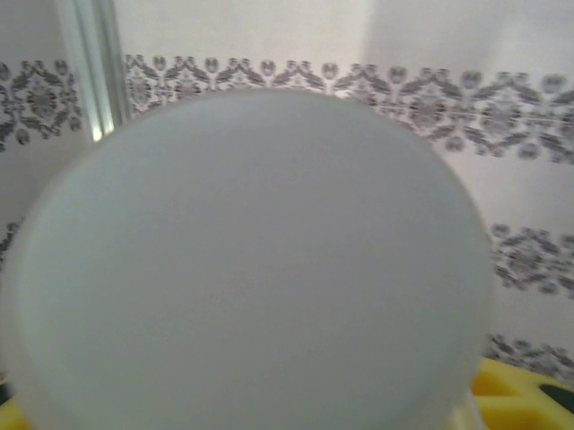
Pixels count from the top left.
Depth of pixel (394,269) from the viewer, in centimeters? 6.2 centimeters.
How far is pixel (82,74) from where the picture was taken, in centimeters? 35.9 centimeters.
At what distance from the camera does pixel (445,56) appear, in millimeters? 292 millimeters.
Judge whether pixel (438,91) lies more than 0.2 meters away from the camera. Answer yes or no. Yes.
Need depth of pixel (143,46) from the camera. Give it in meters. 0.362 meters.
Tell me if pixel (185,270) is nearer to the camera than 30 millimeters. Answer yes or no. No.
